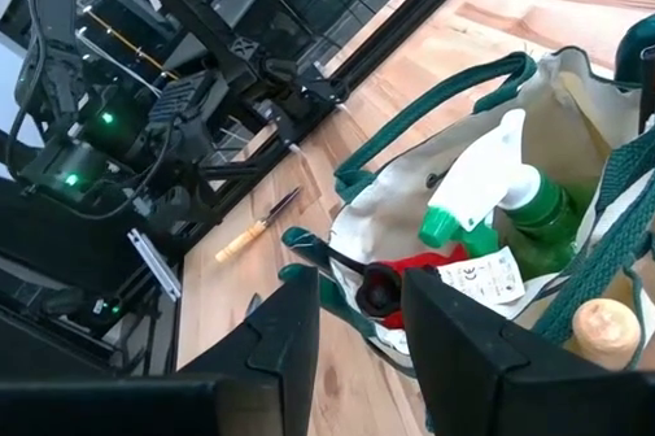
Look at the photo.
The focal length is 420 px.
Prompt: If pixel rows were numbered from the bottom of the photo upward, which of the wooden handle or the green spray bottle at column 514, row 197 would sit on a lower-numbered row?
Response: The wooden handle.

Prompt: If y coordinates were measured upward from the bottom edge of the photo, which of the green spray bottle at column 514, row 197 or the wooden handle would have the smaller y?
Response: The wooden handle.

